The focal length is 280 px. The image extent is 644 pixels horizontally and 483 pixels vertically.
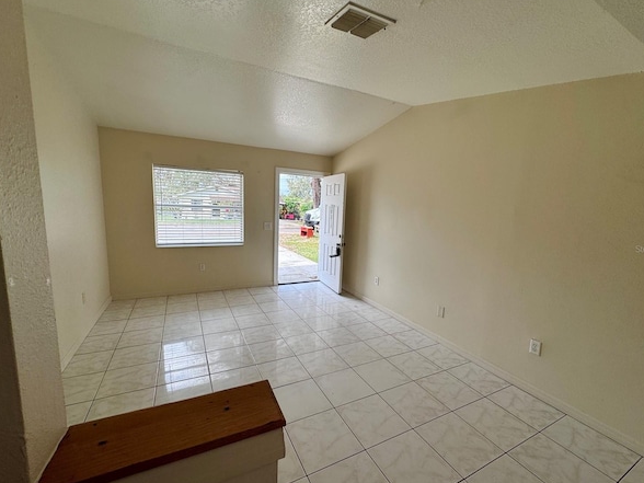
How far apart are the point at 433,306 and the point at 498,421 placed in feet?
4.19

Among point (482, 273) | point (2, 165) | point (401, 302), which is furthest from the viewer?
point (401, 302)

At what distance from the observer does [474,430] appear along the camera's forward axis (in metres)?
1.80

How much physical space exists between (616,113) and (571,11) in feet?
2.73

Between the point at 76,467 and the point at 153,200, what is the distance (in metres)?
4.02

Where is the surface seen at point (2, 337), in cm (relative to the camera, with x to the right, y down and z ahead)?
(-49, 15, 44)

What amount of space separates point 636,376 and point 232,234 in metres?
4.48

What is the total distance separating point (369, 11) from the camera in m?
1.59

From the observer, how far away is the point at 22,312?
0.48 meters

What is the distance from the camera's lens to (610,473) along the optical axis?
1.55 m

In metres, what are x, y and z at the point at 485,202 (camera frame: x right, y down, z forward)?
(1.48, -0.35, 2.54)

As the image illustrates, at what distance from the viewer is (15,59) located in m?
0.51

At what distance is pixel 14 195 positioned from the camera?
48cm

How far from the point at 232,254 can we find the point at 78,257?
6.48ft

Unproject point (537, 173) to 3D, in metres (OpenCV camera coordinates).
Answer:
(1.66, -0.52, 2.18)

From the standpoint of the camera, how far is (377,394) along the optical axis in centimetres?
212

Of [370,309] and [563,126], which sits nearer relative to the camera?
[563,126]

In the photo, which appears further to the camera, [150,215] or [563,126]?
[150,215]

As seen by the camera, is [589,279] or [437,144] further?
[437,144]

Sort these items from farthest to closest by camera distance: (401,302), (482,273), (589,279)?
(401,302), (482,273), (589,279)

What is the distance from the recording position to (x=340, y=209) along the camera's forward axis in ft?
14.2

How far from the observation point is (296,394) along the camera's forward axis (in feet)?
6.85

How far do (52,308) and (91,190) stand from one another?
342cm
